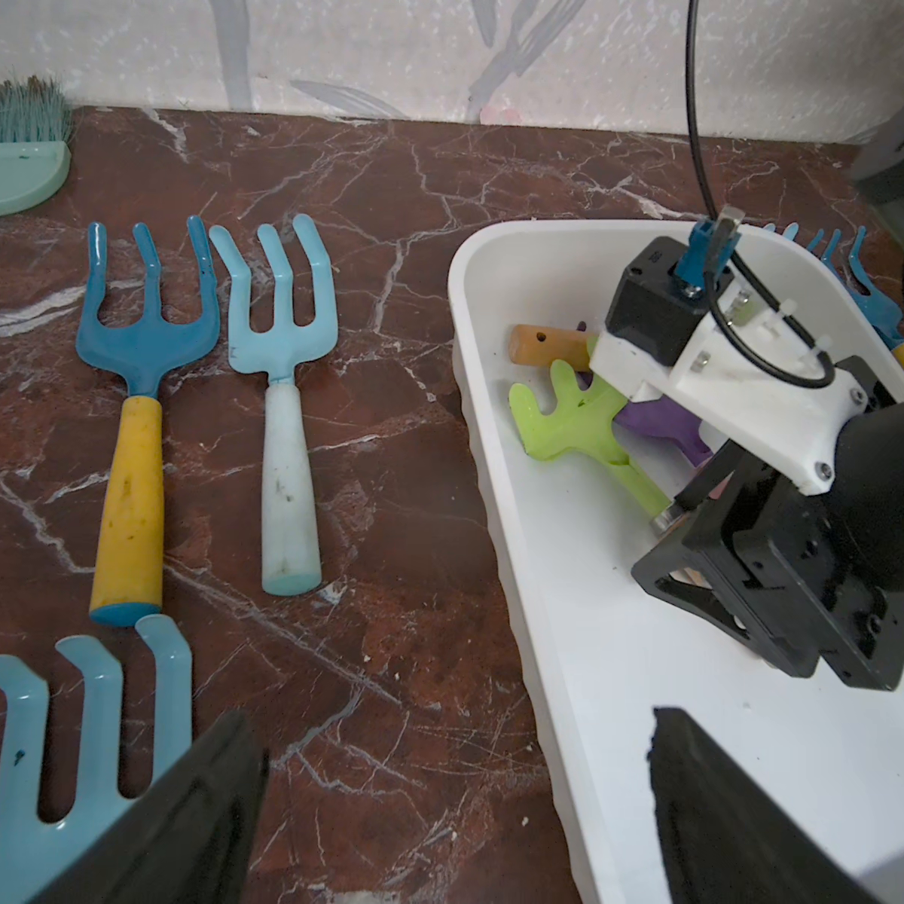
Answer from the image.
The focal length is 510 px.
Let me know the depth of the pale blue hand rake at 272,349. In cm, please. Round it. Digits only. 29
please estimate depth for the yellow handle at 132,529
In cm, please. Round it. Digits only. 22
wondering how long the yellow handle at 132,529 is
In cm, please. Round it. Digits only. 10
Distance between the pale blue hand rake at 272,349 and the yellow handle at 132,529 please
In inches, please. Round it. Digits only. 5
